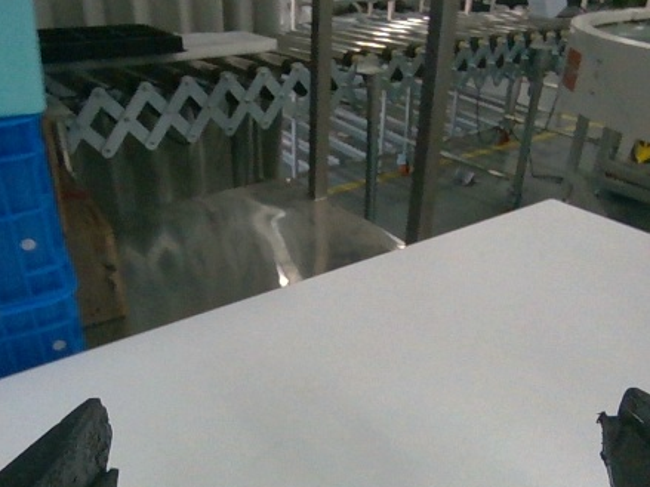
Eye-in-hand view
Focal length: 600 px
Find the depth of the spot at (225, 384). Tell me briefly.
Somewhere near 52 cm.
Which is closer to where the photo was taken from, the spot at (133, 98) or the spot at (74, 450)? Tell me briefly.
That's the spot at (74, 450).
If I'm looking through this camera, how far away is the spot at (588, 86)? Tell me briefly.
Its depth is about 182 cm.
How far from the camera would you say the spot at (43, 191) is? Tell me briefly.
Somewhere near 52 cm.
